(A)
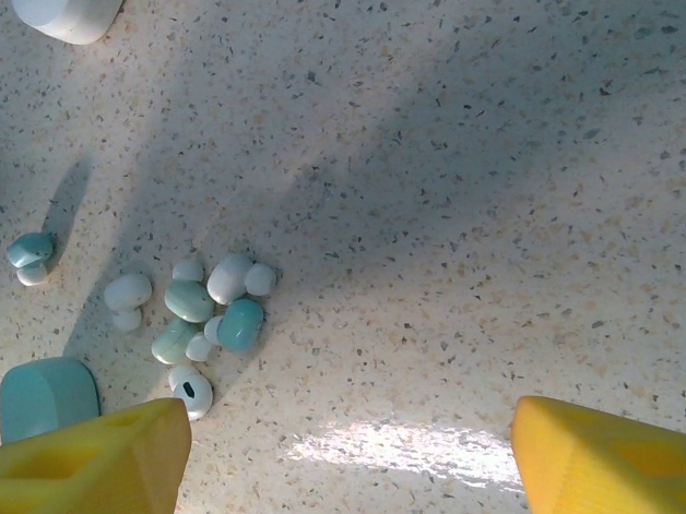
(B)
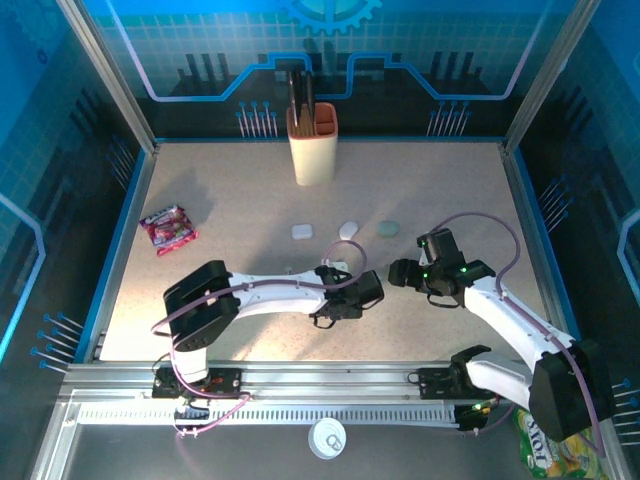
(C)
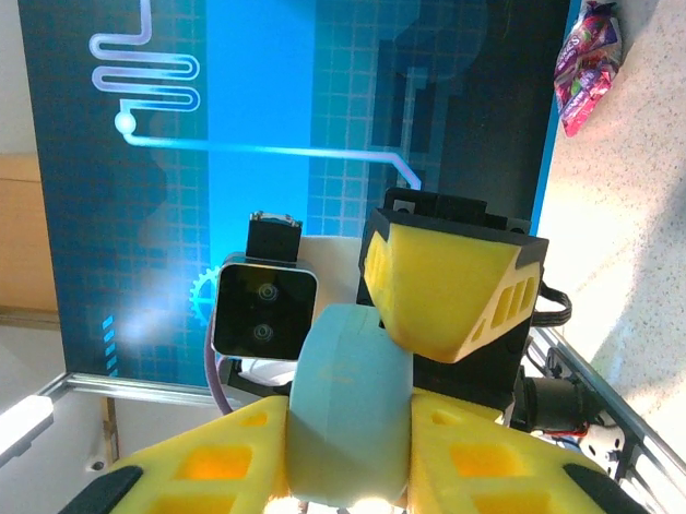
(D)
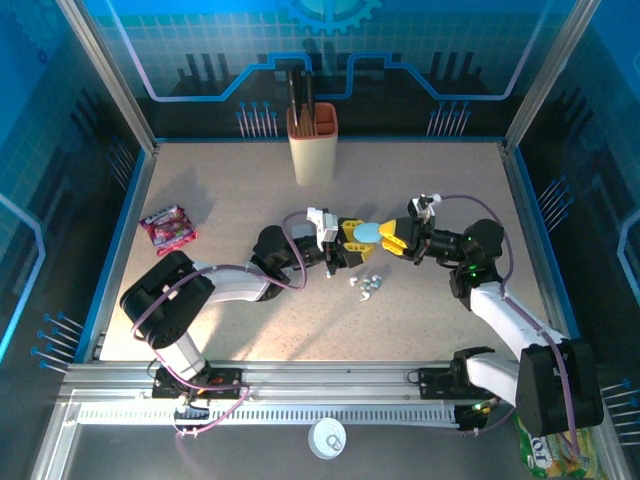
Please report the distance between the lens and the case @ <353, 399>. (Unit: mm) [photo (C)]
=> 83 mm.
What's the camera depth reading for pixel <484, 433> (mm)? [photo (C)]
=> 72 mm.
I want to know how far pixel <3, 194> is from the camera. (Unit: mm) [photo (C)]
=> 2247 mm.
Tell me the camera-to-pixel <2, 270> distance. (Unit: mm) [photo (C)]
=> 2372 mm.
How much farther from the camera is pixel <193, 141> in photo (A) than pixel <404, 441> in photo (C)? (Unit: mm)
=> 101 mm.
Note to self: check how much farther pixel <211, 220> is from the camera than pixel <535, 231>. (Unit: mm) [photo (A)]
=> 44 mm.
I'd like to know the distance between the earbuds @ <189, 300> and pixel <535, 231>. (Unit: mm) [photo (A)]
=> 132 mm.
